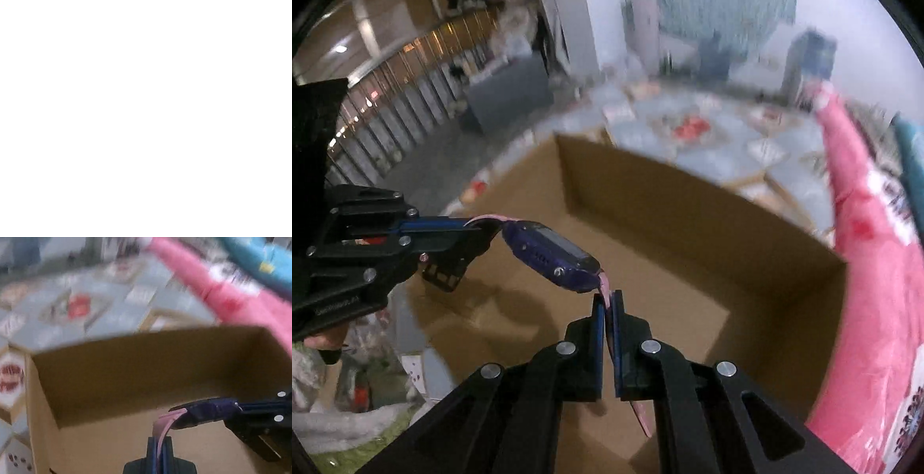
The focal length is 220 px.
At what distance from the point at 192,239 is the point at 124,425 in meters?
0.718

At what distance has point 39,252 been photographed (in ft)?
5.485

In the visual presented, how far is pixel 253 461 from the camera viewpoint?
9.71 inches

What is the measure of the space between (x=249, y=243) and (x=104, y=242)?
4.715 ft

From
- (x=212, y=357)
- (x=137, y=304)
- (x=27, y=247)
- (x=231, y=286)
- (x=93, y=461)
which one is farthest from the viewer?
(x=27, y=247)

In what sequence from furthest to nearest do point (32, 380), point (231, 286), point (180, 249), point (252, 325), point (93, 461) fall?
point (180, 249) → point (231, 286) → point (252, 325) → point (93, 461) → point (32, 380)

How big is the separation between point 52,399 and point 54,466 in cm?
9.4

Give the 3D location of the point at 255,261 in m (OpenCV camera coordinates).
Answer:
(0.368, -0.341, 0.644)

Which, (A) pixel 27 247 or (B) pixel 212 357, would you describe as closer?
(B) pixel 212 357

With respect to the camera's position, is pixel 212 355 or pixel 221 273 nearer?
pixel 212 355

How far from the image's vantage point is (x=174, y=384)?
1.005 ft

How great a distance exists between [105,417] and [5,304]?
384 mm

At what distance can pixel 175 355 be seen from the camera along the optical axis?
0.270 meters

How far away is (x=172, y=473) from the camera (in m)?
0.083

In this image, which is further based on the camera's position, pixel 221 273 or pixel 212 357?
pixel 221 273

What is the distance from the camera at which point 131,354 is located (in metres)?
0.245

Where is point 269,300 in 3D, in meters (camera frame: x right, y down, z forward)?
(0.363, -0.177, 0.567)

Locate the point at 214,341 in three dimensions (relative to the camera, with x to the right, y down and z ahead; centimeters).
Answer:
(8.8, -2.0, 27.2)

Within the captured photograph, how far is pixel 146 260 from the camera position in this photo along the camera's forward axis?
60.0 centimetres

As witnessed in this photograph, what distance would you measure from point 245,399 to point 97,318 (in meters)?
0.306

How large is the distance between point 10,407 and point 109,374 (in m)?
0.157

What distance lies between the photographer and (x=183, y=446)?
254 millimetres

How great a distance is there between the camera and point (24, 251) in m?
1.572
